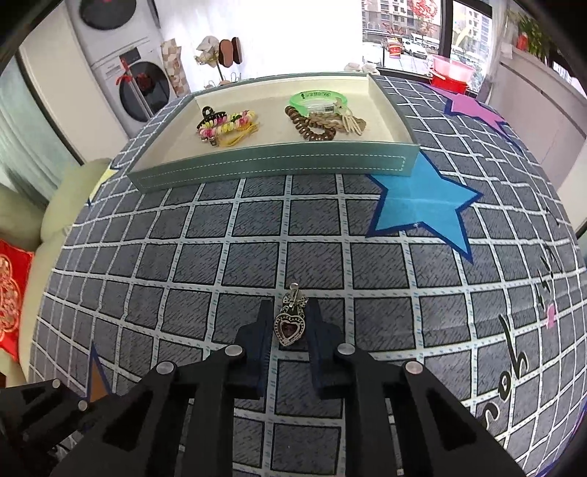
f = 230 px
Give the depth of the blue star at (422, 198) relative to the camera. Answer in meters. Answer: roughly 0.159m
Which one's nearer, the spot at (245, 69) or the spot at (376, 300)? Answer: the spot at (376, 300)
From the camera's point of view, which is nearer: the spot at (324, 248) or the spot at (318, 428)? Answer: the spot at (318, 428)
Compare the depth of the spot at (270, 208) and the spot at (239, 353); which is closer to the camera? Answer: the spot at (239, 353)
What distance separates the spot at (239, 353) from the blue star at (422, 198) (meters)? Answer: roughly 0.174m
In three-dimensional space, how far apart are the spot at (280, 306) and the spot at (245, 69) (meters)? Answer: roughly 1.965m
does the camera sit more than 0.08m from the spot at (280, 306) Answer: yes
